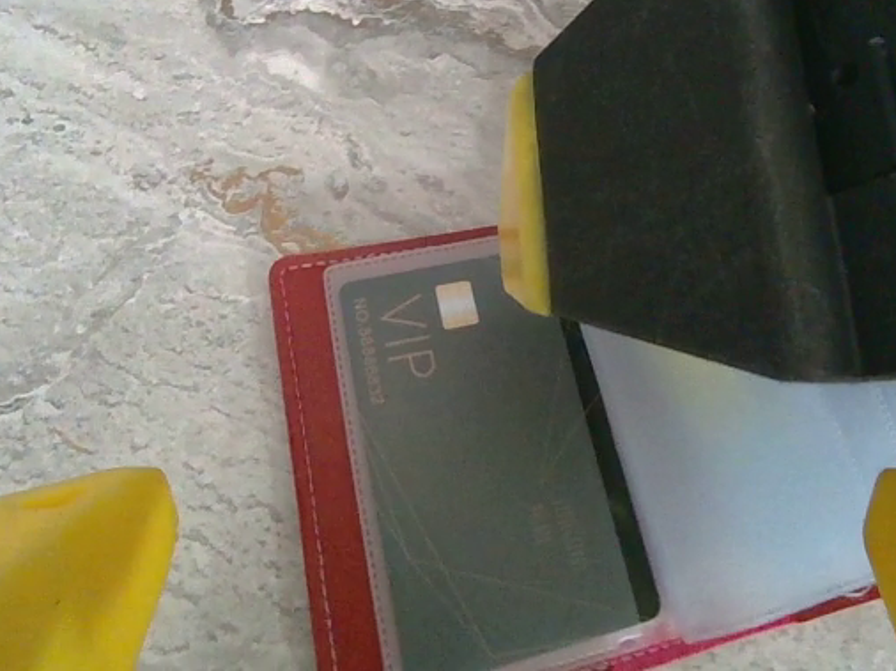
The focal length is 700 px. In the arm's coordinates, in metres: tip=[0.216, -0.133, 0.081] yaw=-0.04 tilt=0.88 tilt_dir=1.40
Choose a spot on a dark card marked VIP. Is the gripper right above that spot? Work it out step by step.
Dark card marked VIP: pixel (484, 494)
Going straight down, the gripper lands at: (473, 527)
Offset right in the picture ~ 0.002 m
Offset up in the picture ~ 0.007 m
Picture right, in the arm's axes = (cos(yaw), sin(yaw)) = (cos(-0.04), sin(-0.04)) = (0.999, -0.040)
Picture up, in the arm's axes = (-sin(yaw), cos(yaw)) = (0.040, 0.999)
Move = offset right * picture right + offset up * picture up = 0.002 * (0.999, -0.040) + 0.007 * (0.040, 0.999) = (0.002, 0.007) m
New position = tip + move = (0.216, -0.133) + (0.002, 0.007) = (0.218, -0.126) m
Length of the move = sqrt(0.002**2 + 0.007**2) = 0.007 m
Lined up (within 0.02 m)? 0.007 < 0.02, so yes
